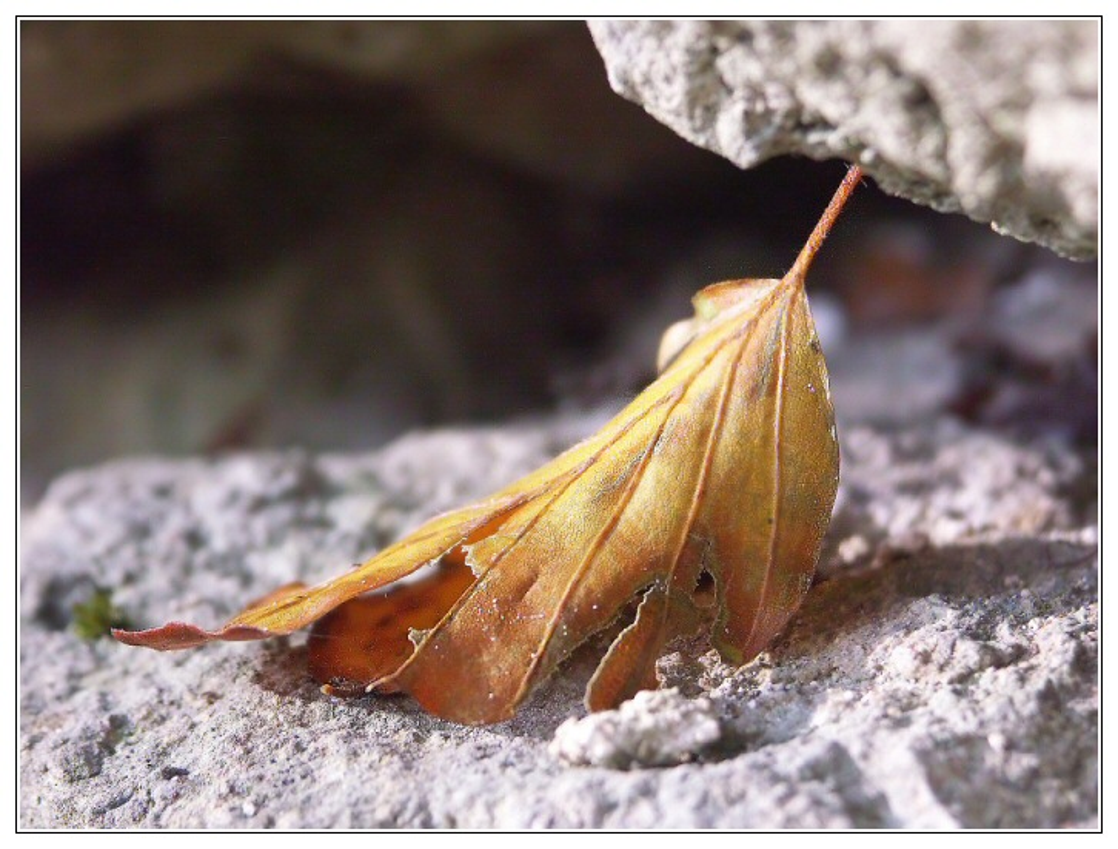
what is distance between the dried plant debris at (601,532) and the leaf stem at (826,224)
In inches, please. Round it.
1
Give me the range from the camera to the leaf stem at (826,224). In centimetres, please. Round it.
12
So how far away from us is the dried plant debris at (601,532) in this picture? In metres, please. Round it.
0.12
